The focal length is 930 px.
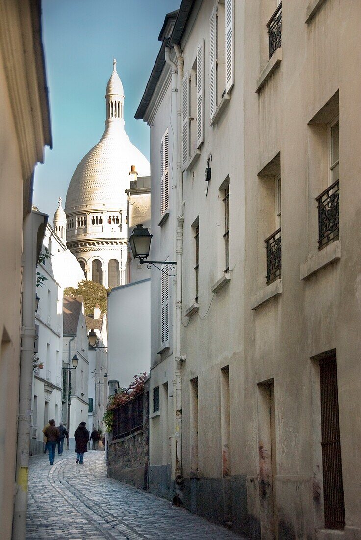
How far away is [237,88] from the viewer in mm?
12633

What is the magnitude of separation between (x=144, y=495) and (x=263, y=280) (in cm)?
806

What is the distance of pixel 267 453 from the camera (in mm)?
10625

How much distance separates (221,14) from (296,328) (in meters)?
6.68

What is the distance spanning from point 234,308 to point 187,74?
6.28 m

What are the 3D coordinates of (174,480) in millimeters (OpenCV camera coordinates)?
(-102, 3507, 15594)

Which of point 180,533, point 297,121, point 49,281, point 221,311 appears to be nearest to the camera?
point 297,121

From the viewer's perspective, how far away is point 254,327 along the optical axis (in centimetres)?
1108

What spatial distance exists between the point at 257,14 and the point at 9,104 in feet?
20.5

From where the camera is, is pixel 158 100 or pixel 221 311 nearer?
pixel 221 311

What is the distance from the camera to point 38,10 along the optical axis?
211 inches

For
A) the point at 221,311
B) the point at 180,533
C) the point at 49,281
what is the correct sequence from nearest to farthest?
the point at 180,533
the point at 221,311
the point at 49,281

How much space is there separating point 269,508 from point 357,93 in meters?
4.77

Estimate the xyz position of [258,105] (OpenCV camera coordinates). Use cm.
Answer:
(94, -199, 1132)

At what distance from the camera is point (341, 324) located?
308 inches

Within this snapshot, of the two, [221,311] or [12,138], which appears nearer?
[12,138]

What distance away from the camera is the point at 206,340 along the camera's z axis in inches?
562

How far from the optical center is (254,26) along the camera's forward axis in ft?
38.6

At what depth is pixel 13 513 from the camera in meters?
9.04

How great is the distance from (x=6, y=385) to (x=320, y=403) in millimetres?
2976

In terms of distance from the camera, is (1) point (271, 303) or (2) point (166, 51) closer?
(1) point (271, 303)

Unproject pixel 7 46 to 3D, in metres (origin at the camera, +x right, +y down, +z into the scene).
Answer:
(-1.00, -1.29, 5.39)

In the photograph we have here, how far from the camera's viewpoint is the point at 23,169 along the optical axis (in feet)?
26.2
